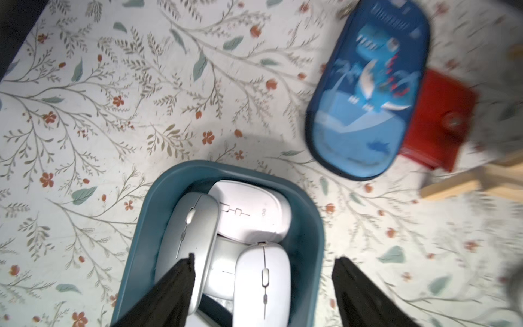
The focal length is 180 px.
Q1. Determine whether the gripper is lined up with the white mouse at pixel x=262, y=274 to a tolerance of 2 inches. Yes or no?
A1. No.

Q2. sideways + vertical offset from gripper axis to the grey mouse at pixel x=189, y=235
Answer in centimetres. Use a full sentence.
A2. The in-plane displacement from the gripper axis to the grey mouse at pixel x=189, y=235 amounts to 6.9 centimetres to the left and 5.0 centimetres down.

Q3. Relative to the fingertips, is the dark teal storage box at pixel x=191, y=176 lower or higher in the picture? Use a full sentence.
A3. The dark teal storage box at pixel x=191, y=176 is higher in the picture.

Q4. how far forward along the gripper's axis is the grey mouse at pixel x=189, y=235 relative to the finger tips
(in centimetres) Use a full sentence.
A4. The approach-axis offset between the TCP and the grey mouse at pixel x=189, y=235 is 6.6 centimetres.

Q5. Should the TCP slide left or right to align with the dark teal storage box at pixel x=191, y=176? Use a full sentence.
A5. Aligning the TCP with the dark teal storage box at pixel x=191, y=176 requires a shift to the left.

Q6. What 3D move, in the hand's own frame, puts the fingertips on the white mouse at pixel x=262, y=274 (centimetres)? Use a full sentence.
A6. Using the gripper's own axes, the move from the fingertips to the white mouse at pixel x=262, y=274 is 0.1 centimetres to the right, 7.4 centimetres down and 4.6 centimetres forward.

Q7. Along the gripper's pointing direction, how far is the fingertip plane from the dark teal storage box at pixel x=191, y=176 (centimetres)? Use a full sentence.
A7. Along the gripper's pointing direction, the dark teal storage box at pixel x=191, y=176 lies ahead of the fingertips by 10.0 centimetres.

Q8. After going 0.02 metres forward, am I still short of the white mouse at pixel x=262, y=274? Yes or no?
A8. Yes.

